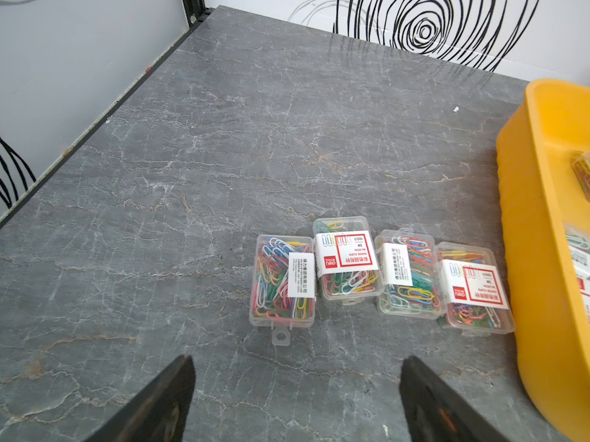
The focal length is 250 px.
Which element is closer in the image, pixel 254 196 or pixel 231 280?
pixel 231 280

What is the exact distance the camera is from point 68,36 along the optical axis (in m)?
0.309

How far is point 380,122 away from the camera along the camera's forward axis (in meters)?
0.338

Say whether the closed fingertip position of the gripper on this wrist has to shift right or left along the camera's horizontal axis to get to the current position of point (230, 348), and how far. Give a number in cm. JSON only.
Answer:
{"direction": "left", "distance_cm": 5.2}

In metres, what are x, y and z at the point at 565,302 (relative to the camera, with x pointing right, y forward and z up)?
(0.176, 0.158, -0.050)

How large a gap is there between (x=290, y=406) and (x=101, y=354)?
145 mm

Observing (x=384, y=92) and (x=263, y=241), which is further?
(x=384, y=92)

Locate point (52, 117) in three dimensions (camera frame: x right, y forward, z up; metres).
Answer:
(-0.300, 0.311, 0.121)

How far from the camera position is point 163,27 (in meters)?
0.445

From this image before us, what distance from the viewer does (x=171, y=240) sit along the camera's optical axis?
0.233 meters

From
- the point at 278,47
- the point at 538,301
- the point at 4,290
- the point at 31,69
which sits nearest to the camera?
the point at 538,301

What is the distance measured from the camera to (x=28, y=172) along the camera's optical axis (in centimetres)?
29.9

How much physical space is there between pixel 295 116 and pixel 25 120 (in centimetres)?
31.1

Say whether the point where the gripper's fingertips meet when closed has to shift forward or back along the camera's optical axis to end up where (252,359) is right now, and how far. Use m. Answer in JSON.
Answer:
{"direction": "forward", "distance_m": 0.096}

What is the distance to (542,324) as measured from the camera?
174 mm

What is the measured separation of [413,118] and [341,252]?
247 millimetres

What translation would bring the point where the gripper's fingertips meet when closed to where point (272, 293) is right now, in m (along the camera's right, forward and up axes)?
(-0.019, 0.100, -0.002)

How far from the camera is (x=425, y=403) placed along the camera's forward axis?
0.245ft

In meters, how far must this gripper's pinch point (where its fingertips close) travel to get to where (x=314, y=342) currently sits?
0.113

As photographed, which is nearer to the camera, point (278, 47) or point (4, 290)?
point (4, 290)

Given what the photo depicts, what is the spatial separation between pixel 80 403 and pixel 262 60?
426 mm

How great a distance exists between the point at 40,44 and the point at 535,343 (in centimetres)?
54.6

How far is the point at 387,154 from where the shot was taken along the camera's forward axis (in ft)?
1.018

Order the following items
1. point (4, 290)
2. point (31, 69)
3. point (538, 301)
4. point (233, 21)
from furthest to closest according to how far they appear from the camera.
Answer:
point (233, 21) > point (31, 69) > point (4, 290) > point (538, 301)

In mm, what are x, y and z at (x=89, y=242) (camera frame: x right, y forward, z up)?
(-187, 227, -18)

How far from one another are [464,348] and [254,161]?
0.266m

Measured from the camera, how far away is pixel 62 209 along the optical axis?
24.1 cm
